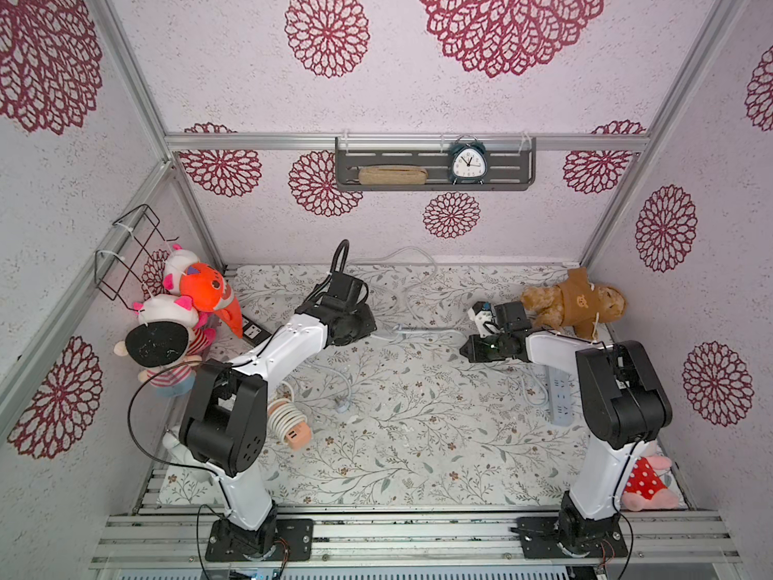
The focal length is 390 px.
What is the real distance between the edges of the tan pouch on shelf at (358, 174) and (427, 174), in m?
0.164
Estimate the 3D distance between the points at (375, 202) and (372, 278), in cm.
23.4
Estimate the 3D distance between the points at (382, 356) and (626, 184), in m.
0.802
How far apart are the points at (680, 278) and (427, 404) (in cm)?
65.6
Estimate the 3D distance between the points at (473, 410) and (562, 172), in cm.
67.6
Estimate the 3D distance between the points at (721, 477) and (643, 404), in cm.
47.0
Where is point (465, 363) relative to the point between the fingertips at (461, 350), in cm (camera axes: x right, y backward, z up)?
1.3, -1.0, -3.4
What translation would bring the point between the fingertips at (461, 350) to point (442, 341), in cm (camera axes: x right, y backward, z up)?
-4.3, -5.1, 1.9
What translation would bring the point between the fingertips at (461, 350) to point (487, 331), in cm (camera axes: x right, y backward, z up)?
4.6, 8.6, 5.7
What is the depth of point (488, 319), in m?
0.930
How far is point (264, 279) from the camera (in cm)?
121.0
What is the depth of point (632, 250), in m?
1.060
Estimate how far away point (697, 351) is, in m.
0.843
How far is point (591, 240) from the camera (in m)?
1.204
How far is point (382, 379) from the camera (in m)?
0.987
